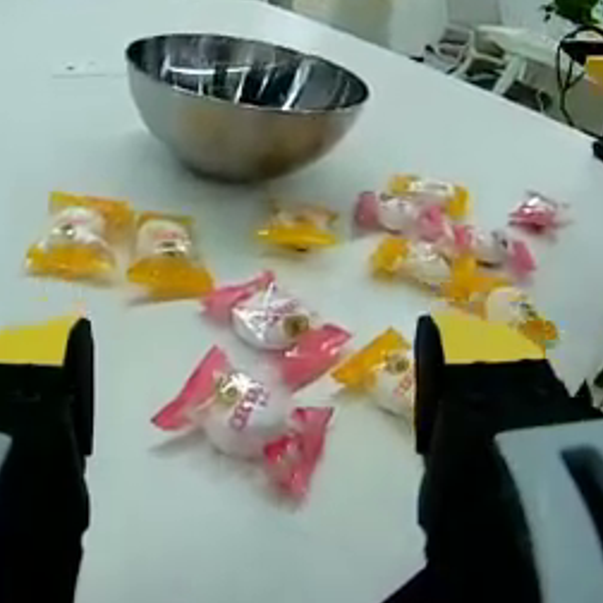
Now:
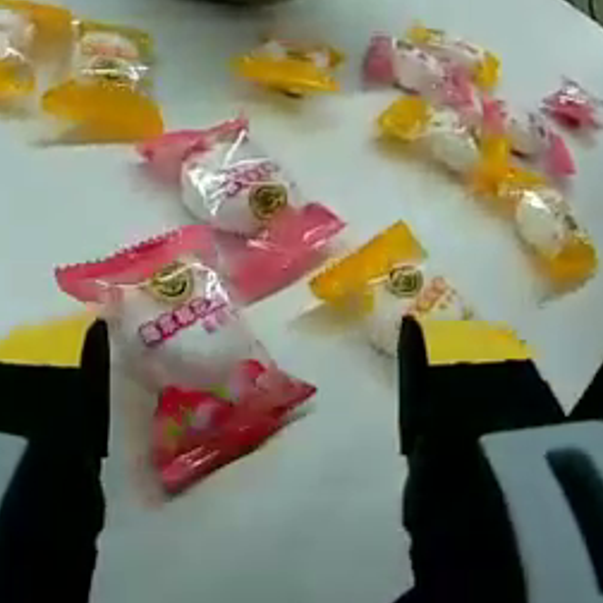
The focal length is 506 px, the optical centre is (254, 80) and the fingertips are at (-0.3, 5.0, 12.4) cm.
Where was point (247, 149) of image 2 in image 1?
[277, 293]
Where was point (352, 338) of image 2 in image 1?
[364, 405]
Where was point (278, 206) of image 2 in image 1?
[304, 328]
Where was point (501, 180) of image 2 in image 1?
[471, 288]
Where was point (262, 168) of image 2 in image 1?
[289, 305]
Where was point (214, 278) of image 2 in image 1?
[262, 376]
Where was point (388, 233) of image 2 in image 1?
[383, 336]
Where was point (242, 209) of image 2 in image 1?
[279, 333]
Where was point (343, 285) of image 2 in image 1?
[354, 373]
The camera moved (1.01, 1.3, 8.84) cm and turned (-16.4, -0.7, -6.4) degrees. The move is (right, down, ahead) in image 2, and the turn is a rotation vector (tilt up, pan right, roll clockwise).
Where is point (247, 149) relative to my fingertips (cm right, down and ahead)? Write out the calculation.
Match in image 1: (277, 293)
Lens distortion: significant, but it mostly cancels in the depth
With the camera's turn undone = (277, 293) rotated by (16.4, 0.7, 6.4) degrees = (267, 139)
Disparity in x = 267 - 247 = 20 px
Pixels from centre = 267 - 254 = 13 px
Depth = (focal length · move right - pixels from centre · move ahead) / disparity = (506 · 1.01 - 13 · 8.84) / 20 = (511.06 - 114.92) / 20 = 396.14 / 20 = 19.8 cm
Right of the camera = (x - centre x) · depth / focal length = (247 - 254) · 19.8 / 506 = -0.3 cm
Down from the camera = (y - centre y) · depth / focal length = (149 - 80) · 19.8 / 506 = 2.7 cm
Offset = (right, down, depth) - fingertips = (-0.3, 2.7, 19.8) - (-0.3, 5.0, 12.4) = (0.0, -2.3, 7.4) cm
Would closing now pinch that exact spot? no
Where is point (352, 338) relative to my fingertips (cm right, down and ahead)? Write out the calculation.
Match in image 1: (364, 405)
Lens distortion: too large to triangulate
Depth ≈ 14.9 cm
Right of the camera ≈ 3.2 cm
Down from the camera ≈ 8.5 cm
Offset = (right, down, depth) - fingertips = (3.2, 8.5, 14.9) - (-0.3, 5.0, 12.4) = (3.5, 3.5, 2.5) cm
Would closing now pinch that exact spot? no
